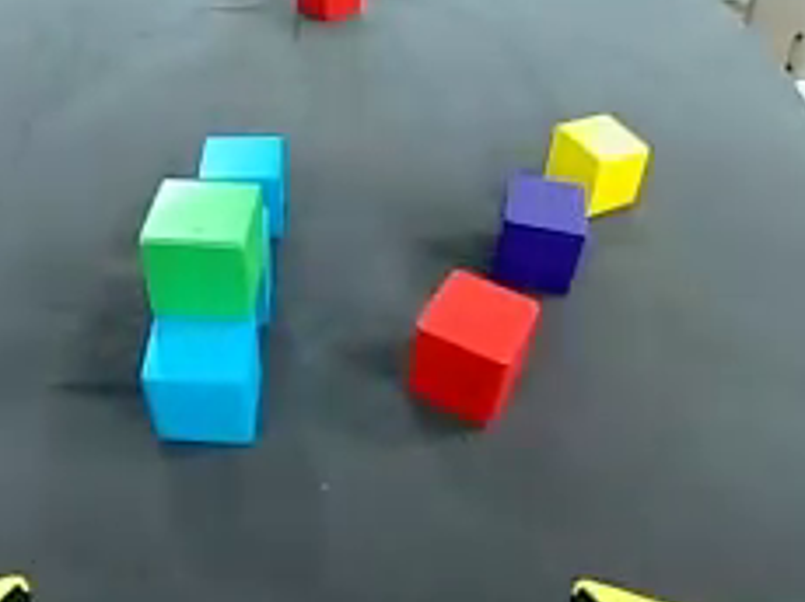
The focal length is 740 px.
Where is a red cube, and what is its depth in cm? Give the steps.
Position in the image: (477, 327)
Endpoints: (442, 406), (497, 285)
Apparent size = sqrt((497 - 442)**2 + (406 - 285)**2) = 133 px
Physical size ~ 4.1 cm
Distance = focal length * physical size / apparent size = 740 * 4.1 / 133 = 22.8 cm
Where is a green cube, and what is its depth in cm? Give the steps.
Position in the image: (204, 239)
Endpoints: (204, 183), (204, 316)
Apparent size = 316 - 183 = 133 px
Physical size ~ 3.8 cm
Distance = focal length * physical size / apparent size = 740 * 3.8 / 133 = 21.1 cm
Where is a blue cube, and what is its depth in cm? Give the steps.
Position in the image: (204, 362)
Endpoints: (201, 320), (201, 442)
Apparent size = 442 - 320 = 122 px
Physical size ~ 3.7 cm
Distance = focal length * physical size / apparent size = 740 * 3.7 / 122 = 22.4 cm
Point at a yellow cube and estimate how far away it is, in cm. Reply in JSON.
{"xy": [593, 152], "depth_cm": 27.8}
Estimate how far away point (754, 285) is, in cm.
26.9
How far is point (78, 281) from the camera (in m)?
0.272
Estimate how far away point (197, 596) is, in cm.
18.8
